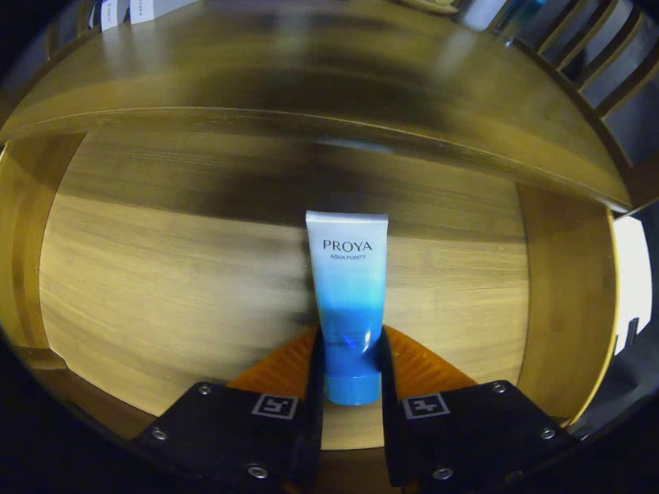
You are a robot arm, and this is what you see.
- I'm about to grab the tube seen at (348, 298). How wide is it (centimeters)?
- 3 cm
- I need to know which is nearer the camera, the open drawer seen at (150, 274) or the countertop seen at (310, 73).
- the countertop
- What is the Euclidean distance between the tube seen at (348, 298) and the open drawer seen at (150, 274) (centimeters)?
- 15 cm
